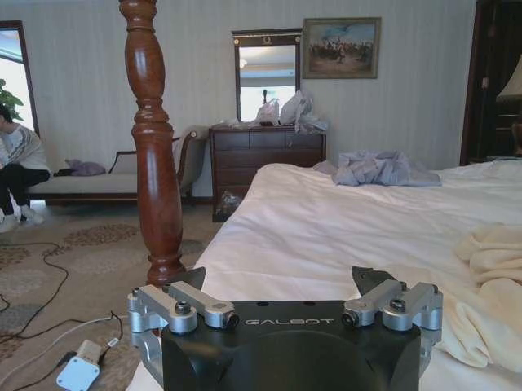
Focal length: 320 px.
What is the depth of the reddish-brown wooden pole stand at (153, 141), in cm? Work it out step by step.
Physical size ≈ 7.8 cm
Opposite edges: (135, 143), (172, 139)
Size in the image = √((172 - 135)² + (143 - 139)²) = 37 px
Distance from the camera = focal length · physical size / size in the image = 320 · 7.8 / 37 = 67.5 cm
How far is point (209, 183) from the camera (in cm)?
380.1
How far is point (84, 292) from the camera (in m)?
1.715
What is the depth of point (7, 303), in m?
1.625
